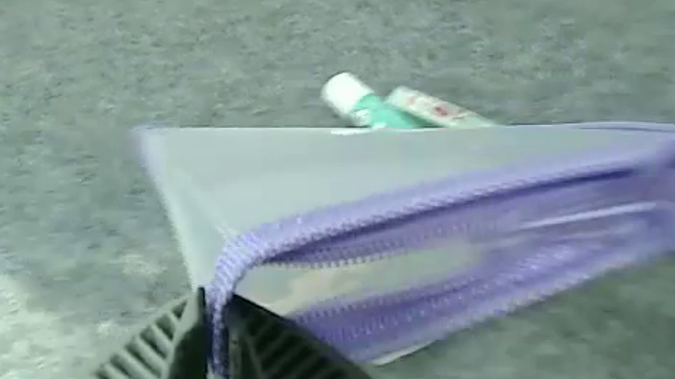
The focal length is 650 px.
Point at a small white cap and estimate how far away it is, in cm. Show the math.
Location: (343, 90)
Edge pixels: (331, 106), (358, 79)
Apparent size = sqrt((358 - 331)**2 + (106 - 79)**2) = 38 px
Actual size ~ 2.0 cm
Depth = focal length * actual size / apparent size = 650 * 2.0 / 38 = 34.2 cm
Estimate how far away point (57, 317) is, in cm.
27.2
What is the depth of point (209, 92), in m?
0.367
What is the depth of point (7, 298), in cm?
27.8
